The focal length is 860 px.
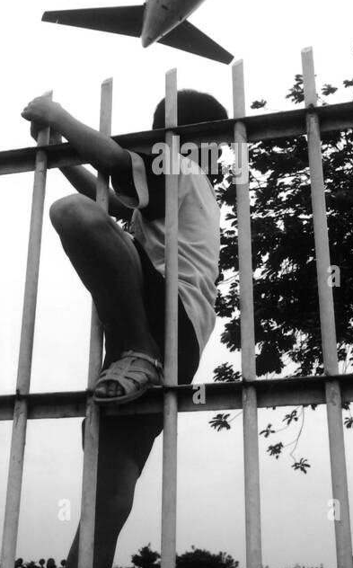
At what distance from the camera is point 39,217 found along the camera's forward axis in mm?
2798

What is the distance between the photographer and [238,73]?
8.76 feet

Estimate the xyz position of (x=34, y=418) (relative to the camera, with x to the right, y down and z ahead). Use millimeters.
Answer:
(-425, 399, 2643)

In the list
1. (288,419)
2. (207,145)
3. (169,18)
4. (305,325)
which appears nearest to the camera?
(207,145)

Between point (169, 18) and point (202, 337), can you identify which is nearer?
point (202, 337)

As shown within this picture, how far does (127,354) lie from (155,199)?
0.59m

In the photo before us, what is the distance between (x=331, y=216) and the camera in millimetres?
10909

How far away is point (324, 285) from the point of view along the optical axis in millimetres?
2417

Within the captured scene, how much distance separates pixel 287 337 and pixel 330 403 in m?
8.54

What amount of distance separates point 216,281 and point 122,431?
0.61 m

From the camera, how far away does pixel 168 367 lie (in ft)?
8.25

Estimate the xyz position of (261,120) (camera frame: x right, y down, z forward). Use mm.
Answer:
(263, -503, 2610)

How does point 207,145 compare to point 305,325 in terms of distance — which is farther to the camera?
point 305,325

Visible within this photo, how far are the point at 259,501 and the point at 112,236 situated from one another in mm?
903

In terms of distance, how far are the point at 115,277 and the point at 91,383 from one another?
0.32 m

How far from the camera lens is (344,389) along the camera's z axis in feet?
7.53

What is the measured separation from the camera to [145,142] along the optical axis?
2829 millimetres

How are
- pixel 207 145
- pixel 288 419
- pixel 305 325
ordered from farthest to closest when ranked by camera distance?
pixel 305 325 > pixel 288 419 > pixel 207 145

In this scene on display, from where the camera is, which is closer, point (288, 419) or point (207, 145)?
point (207, 145)

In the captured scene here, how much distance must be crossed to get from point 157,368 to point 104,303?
10.4 inches

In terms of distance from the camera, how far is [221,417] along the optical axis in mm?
2928

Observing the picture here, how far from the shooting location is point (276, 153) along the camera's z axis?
11.9m

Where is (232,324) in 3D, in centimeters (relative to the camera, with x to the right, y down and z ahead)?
(72, 52, 1123)
